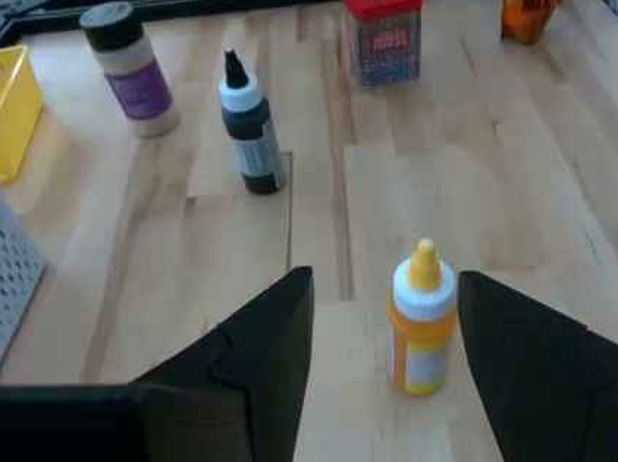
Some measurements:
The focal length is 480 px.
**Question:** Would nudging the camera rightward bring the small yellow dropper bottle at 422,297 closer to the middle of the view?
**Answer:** yes

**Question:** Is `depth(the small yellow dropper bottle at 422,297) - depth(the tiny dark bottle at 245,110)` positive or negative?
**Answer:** negative

